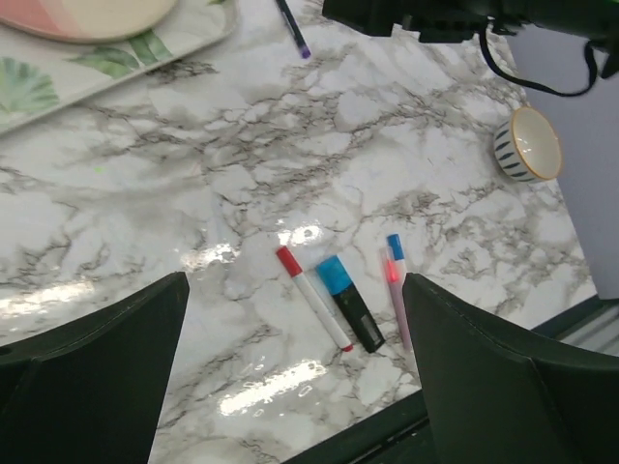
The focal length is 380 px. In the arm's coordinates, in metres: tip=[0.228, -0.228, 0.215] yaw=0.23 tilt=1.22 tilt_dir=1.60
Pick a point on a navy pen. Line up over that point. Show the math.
Navy pen: at (293, 28)
Spot straight below the gripper: (193, 319)
Offset right in the picture ≈ 0.080 m
Offset up in the picture ≈ 0.333 m
Picture right, in the arm's axes = (cos(yaw), sin(yaw)) = (cos(0.23), sin(0.23)) = (0.974, 0.228)
Picture up, in the arm's axes = (-sin(yaw), cos(yaw)) = (-0.228, 0.974)
Move = offset right × picture right + offset up × picture up = 0.080 × (0.974, 0.228) + 0.333 × (-0.228, 0.974) = (0.002, 0.343) m
Target = tip + move = (0.228, -0.228) + (0.002, 0.343) = (0.230, 0.115) m
Distance to move = √(0.002² + 0.343²) = 0.343 m
Lined up before the move (within 0.02 m)? 0.343 ≥ 0.02, so no
